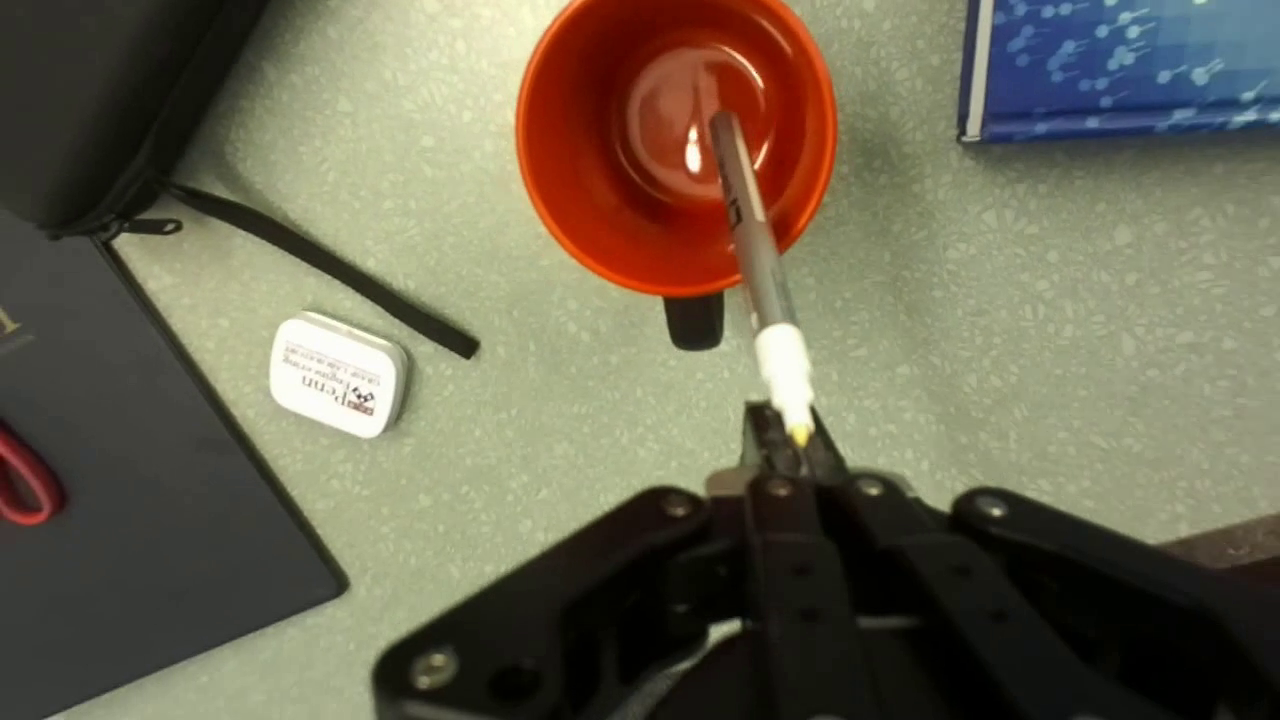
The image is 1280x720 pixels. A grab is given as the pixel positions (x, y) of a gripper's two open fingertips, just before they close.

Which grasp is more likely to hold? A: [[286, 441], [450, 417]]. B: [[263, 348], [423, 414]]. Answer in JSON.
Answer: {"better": "B", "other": "slips"}

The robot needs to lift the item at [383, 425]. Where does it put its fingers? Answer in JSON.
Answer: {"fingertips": [[333, 431], [359, 304]]}

